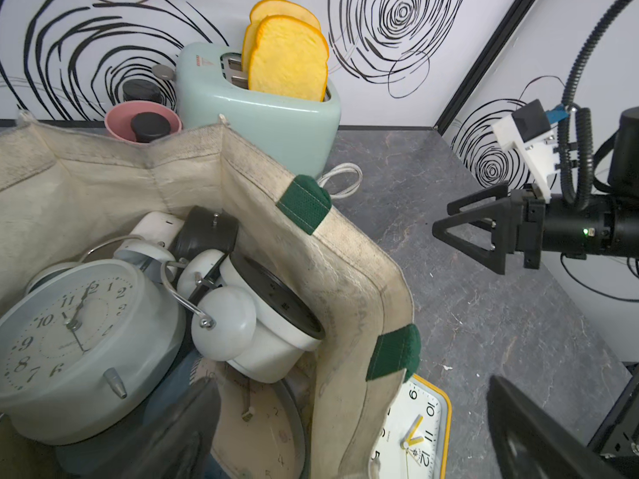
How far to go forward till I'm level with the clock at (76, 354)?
7.5 centimeters
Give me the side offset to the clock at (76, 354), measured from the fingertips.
Left by 18.9 centimeters
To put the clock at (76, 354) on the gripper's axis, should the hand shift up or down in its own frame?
Down
